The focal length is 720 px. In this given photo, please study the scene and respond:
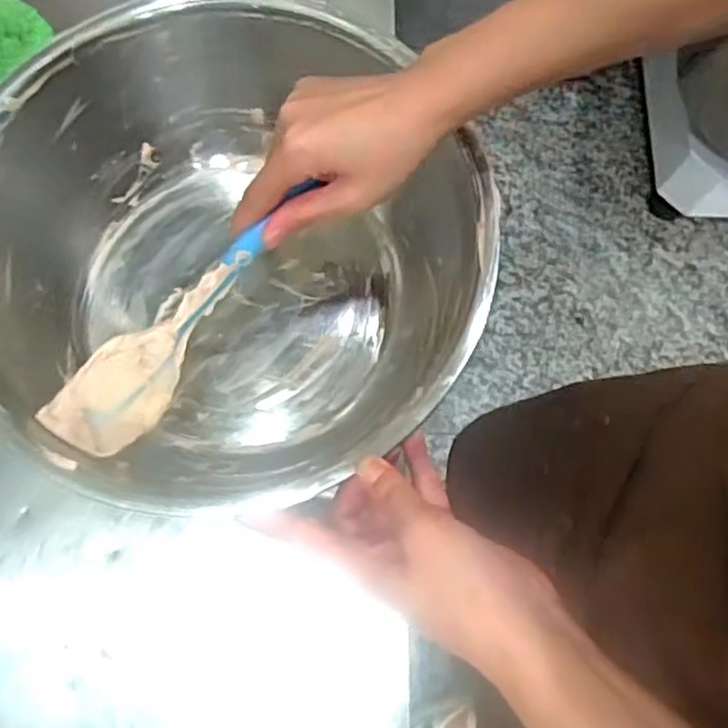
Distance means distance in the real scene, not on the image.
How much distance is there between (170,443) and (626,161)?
4.180 feet

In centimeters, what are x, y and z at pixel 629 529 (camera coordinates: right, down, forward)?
(13.9, 8.6, 39.0)

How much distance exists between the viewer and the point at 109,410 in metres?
0.429

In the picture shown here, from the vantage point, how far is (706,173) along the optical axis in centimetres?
126.3

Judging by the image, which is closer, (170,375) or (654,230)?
(170,375)

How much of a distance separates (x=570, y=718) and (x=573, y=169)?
53.16 inches

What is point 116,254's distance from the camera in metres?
0.558

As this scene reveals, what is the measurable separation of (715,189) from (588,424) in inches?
39.13

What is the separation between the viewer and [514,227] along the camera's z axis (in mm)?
1451

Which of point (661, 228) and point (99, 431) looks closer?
point (99, 431)

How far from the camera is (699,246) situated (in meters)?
1.465

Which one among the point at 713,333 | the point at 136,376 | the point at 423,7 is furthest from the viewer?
the point at 713,333

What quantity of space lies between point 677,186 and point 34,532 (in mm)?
1225

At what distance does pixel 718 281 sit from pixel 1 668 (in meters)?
1.393

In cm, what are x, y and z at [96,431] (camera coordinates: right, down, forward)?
(-16.4, 4.1, 43.2)

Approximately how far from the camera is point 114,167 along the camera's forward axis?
21.43 inches

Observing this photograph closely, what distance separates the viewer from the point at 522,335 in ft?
4.574

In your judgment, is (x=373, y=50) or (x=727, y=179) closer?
(x=373, y=50)

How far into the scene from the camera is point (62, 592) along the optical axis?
0.506 m

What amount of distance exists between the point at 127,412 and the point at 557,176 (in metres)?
1.259

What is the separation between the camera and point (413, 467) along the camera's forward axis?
39.9cm

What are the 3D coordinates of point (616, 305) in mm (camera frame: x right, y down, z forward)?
(494, -117, 1427)

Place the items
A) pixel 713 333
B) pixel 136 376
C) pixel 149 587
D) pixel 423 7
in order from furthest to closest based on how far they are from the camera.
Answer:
pixel 713 333 > pixel 423 7 > pixel 149 587 > pixel 136 376
